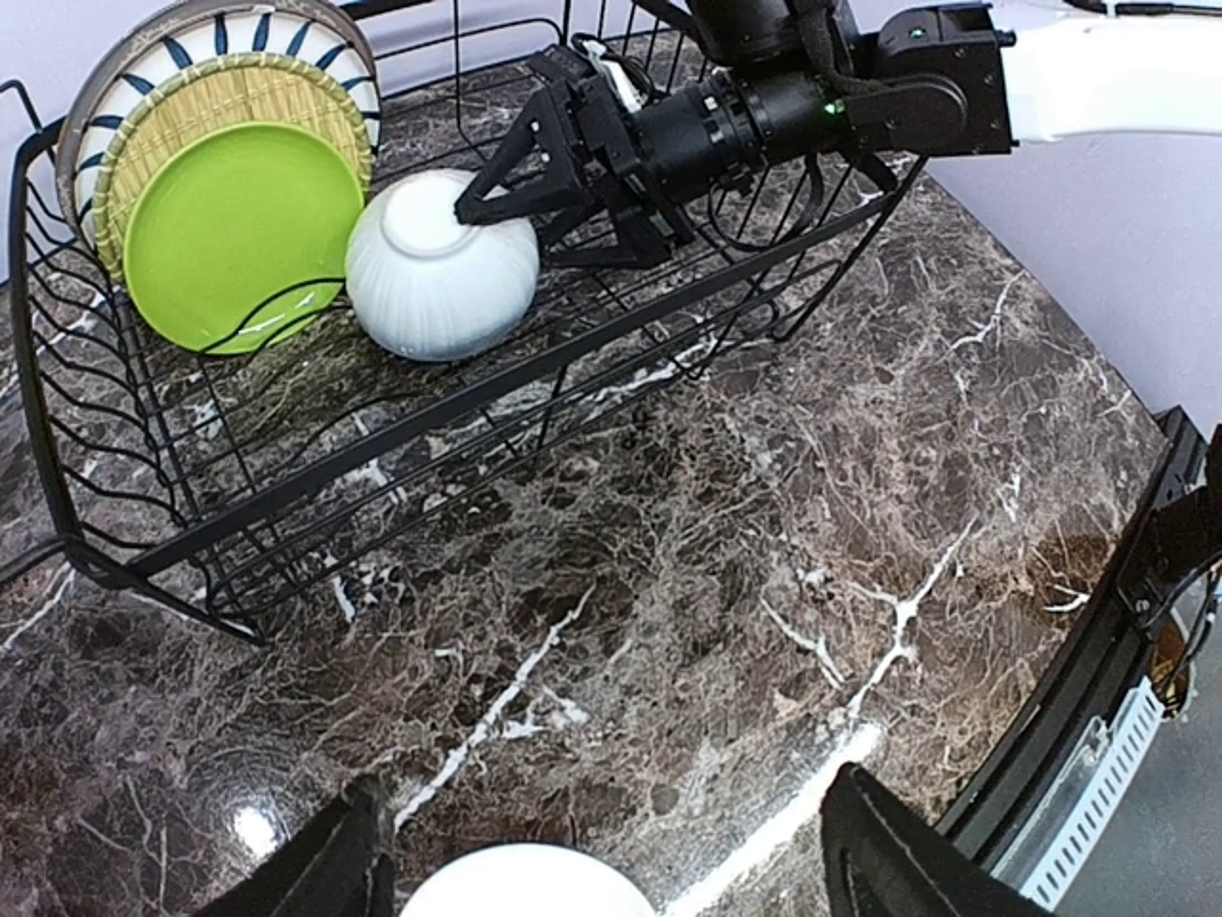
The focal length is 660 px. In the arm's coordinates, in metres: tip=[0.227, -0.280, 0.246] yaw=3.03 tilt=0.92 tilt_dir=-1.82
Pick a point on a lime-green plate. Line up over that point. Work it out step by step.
Lime-green plate: pixel (249, 218)
Spot straight below the gripper: (525, 790)
Gap right in the image ≈ -0.179 m
Gap up in the image ≈ 0.282 m
Image right, in the arm's axes = (cos(yaw), sin(yaw)) = (cos(3.03), sin(3.03)) = (-0.994, 0.111)
Image up, in the arm's axes = (-sin(yaw), cos(yaw)) = (-0.111, -0.994)
Move = gap right × image right + gap up × image up = -0.179 × (-0.994, 0.111) + 0.282 × (-0.111, -0.994) = (0.147, -0.300) m
Goal = tip + move = (0.227, -0.280) + (0.147, -0.300) = (0.374, -0.580) m
Distance to move = √(0.147² + (-0.300)²) = 0.334 m
Lined up before moving (within 0.02 m)? 0.334 ≥ 0.02, so no
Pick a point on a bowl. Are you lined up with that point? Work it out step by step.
Bowl: pixel (440, 287)
Spot straight below the gripper: (525, 790)
Gap right in the image ≈ -0.058 m
Gap up in the image ≈ 0.239 m
Image right, in the arm's axes = (cos(yaw), sin(yaw)) = (cos(3.03), sin(3.03)) = (-0.994, 0.111)
Image up, in the arm's axes = (-sin(yaw), cos(yaw)) = (-0.111, -0.994)
Move = gap right × image right + gap up × image up = -0.058 × (-0.994, 0.111) + 0.239 × (-0.111, -0.994) = (0.031, -0.244) m
Goal = tip + move = (0.227, -0.280) + (0.031, -0.244) = (0.258, -0.524) m
Distance to move = √(0.031² + (-0.244)²) = 0.246 m
Lined up (within 0.02 m)? 0.246 ≥ 0.02, so no
